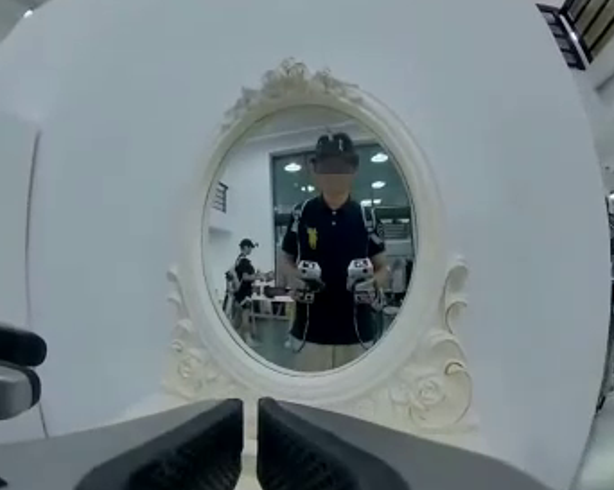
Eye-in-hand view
The surface at x=196, y=131 sits 24.7 inches from the camera.
Relative to the camera, the surface at x=385, y=61 sits at a depth of 21.8 inches.
Seen from the camera, the surface at x=342, y=354 lies at a depth of 21.5 inches.
From the viewpoint of this photo, the surface at x=455, y=115 is 20.5 inches away.
The surface at x=196, y=131 and the surface at x=455, y=115 sit about 23.3 inches from each other.
From the lens, the surface at x=336, y=201 is about 22.6 inches away.
